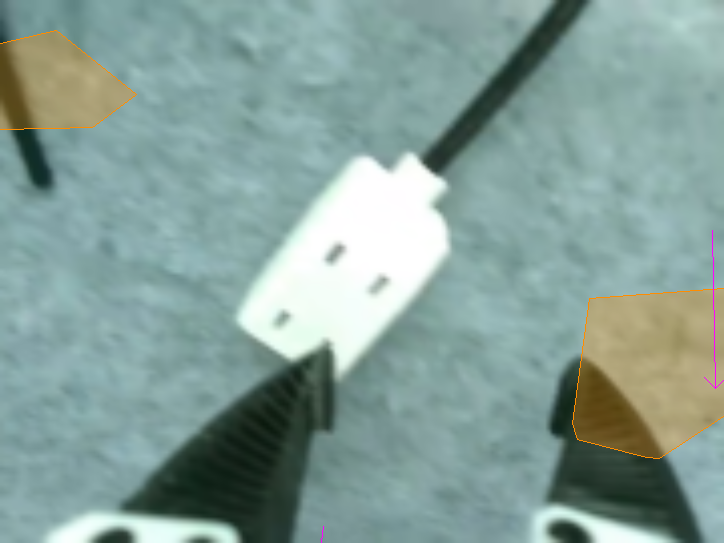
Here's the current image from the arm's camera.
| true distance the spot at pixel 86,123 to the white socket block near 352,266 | 3 in |
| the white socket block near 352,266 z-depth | 4 in |
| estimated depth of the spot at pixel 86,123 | 5 in |
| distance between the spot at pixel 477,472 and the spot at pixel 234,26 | 6 in |
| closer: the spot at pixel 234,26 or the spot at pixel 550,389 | the spot at pixel 234,26 |
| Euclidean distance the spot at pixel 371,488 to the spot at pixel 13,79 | 6 in |
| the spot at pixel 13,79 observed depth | 5 in |
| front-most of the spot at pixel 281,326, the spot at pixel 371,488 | the spot at pixel 281,326 |
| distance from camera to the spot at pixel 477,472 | 6 in |
